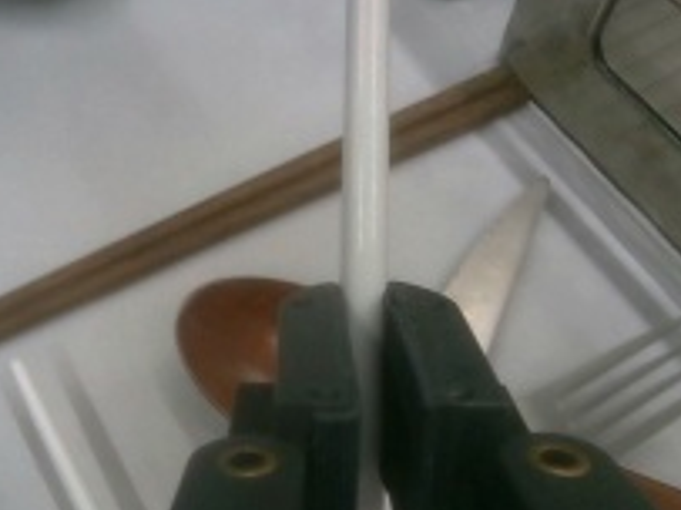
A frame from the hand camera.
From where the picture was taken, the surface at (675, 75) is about 19.3 centimeters away.
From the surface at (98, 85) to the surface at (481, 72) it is 12.5 centimeters.
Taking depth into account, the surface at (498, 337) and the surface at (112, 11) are 16.7 centimeters apart.
